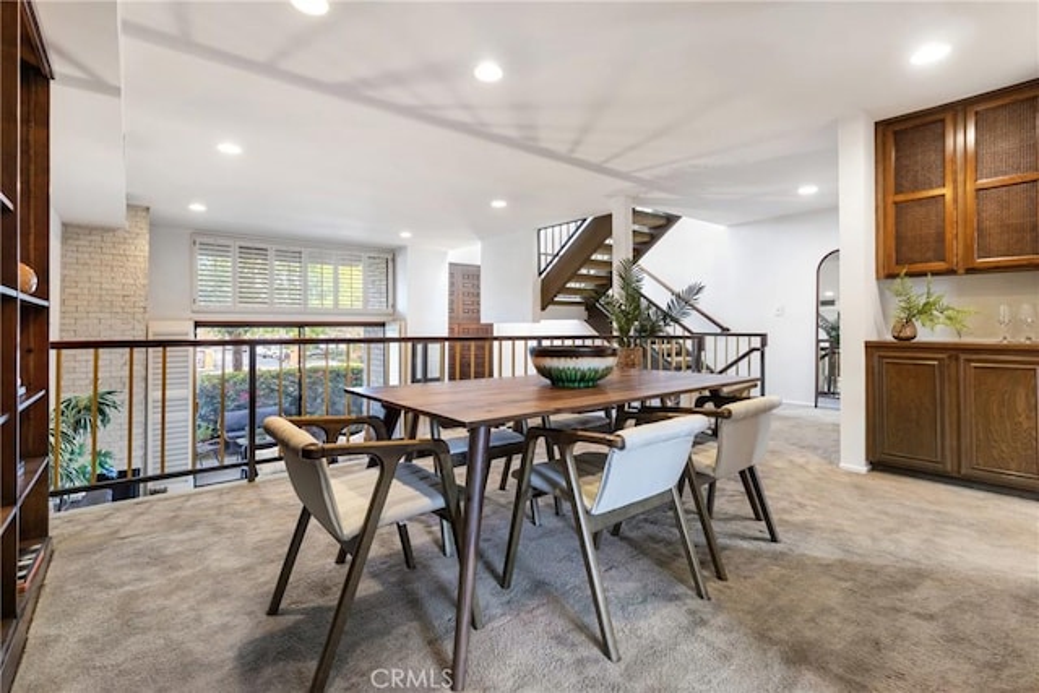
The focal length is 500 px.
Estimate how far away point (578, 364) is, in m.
2.209
